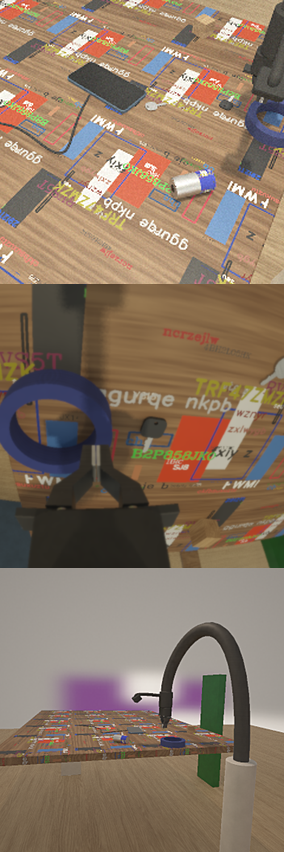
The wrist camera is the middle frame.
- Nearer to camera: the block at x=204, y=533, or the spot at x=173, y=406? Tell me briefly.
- the spot at x=173, y=406
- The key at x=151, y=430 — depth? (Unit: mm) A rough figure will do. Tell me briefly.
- Maybe 239 millimetres.
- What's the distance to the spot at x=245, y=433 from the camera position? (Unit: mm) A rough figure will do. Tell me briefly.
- 267 millimetres, roughly.
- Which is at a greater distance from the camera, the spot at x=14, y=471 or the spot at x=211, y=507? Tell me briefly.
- The more distant is the spot at x=211, y=507.
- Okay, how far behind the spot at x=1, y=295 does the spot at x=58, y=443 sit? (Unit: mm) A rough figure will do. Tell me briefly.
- That's about 98 millimetres.
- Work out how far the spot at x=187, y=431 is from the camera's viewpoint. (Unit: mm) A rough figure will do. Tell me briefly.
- 251 millimetres, roughly.
